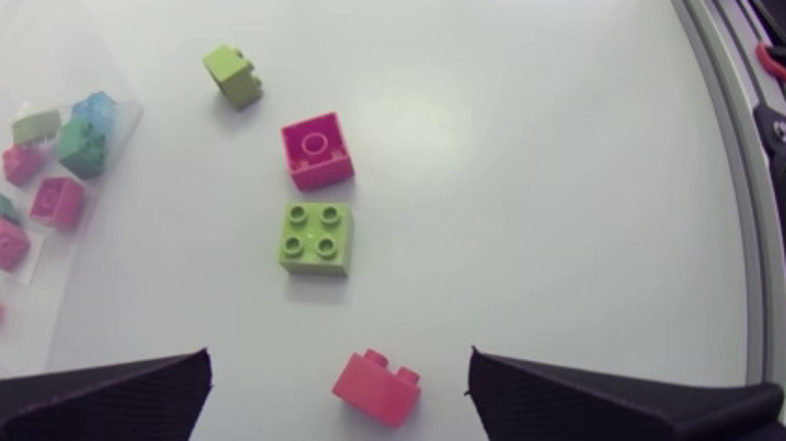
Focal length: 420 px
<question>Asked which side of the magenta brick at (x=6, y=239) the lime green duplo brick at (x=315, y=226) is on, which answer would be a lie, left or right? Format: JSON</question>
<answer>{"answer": "left"}</answer>
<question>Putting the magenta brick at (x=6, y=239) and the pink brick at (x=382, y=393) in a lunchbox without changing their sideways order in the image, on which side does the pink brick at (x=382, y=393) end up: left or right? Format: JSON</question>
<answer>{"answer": "right"}</answer>
